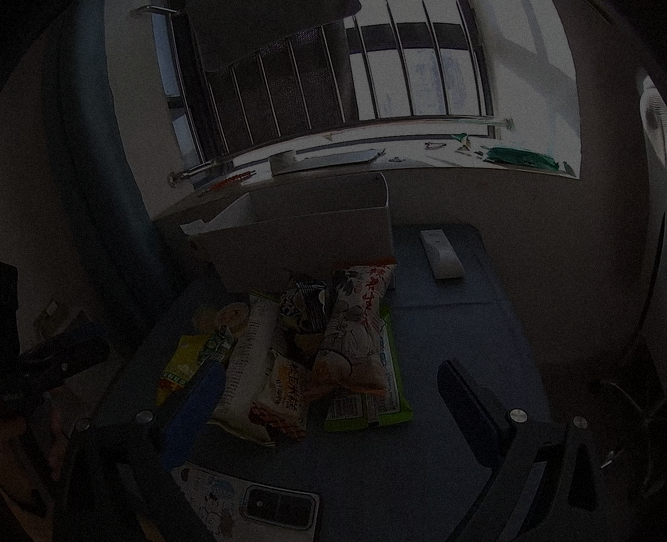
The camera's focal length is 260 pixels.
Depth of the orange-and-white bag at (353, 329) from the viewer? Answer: 8.5 inches
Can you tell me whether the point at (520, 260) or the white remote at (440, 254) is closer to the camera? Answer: the white remote at (440, 254)
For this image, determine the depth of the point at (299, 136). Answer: 33.0 inches
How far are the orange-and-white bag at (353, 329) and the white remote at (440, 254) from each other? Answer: 8.2 inches
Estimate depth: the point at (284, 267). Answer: 14.3 inches
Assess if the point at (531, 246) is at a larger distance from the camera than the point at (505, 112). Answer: no
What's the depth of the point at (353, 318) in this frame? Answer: 8.8 inches
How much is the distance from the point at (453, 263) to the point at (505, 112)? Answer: 31.5 inches
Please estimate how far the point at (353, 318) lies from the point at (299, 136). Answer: 34.2 inches
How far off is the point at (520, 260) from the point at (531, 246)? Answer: 1.8 inches
